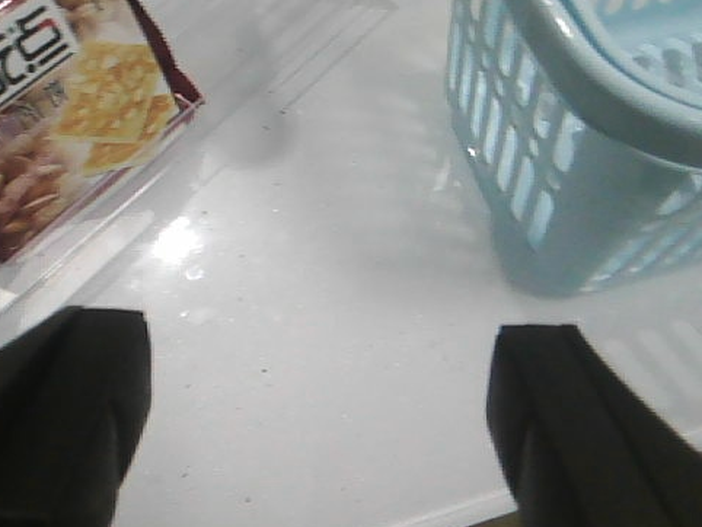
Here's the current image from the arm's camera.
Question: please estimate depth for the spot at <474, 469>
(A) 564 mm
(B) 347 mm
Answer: (B) 347 mm

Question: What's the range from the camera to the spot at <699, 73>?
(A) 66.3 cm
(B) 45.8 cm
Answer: (B) 45.8 cm

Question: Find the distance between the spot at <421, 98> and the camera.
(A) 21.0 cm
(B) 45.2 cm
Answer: (B) 45.2 cm

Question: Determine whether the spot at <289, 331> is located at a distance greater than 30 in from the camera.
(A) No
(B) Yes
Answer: (A) No

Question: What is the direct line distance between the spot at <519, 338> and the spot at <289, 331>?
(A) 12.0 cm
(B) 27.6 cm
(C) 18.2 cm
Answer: (B) 27.6 cm

